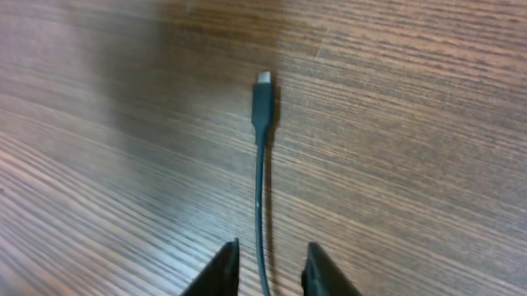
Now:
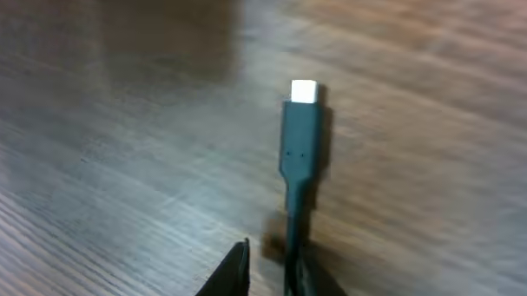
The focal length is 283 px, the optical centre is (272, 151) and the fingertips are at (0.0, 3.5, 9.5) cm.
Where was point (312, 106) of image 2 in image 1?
[269, 85]
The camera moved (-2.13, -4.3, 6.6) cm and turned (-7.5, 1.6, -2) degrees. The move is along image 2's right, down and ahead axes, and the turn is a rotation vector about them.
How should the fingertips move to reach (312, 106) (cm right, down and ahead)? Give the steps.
Match in image 1: (269, 85)
Lens distortion: small
Without the rotation = (269, 85) rotated by (7.5, -1.6, 2) degrees = (264, 44)
Disparity in y = 44 - 106 = -62 px
Pixels from centre = 44 - 151 = -107 px
Depth = (focal length * move down - pixels from centre * move ahead) / disparity = (283 * (-4.3) - (-107) * 6.6) / (-62) = (-1216.9 - (-706.2)) / (-62) = -510.7 / (-62) = 8.2 cm
Right of the camera = (x - centre x) * depth / focal length = (312 - 272) * 8.2 / 283 = 1.2 cm
Down from the camera = (y - centre y) * depth / focal length = (106 - 151) * 8.2 / 283 = -1.3 cm
From the fingertips = (right, down, depth) - fingertips = (1.2, -1.3, 8.2) - (0.0, 3.5, 9.5) = (1.2, -4.8, -1.3) cm
Would closing now pinch that exact spot? no
